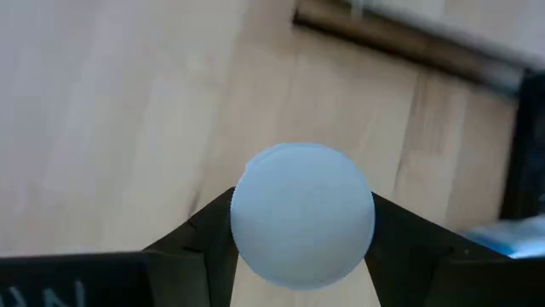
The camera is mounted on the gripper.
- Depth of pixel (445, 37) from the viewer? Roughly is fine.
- 18 cm.
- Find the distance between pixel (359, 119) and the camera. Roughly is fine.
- 22 cm.
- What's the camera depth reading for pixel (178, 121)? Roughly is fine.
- 19 cm.
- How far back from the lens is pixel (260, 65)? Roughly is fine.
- 20 cm.
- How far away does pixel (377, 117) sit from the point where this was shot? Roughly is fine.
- 22 cm.
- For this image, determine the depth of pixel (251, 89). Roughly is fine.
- 20 cm.
